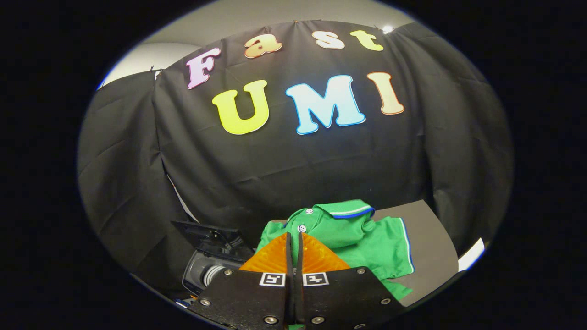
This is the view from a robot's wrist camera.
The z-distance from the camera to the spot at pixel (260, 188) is 33.0 in.
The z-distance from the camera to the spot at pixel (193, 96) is 24.4 in.
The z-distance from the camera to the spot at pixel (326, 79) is 24.3 in.
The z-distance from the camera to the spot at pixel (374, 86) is 23.2 in.
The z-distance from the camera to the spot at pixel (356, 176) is 31.1 in.
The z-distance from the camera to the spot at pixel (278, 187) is 33.0 in.
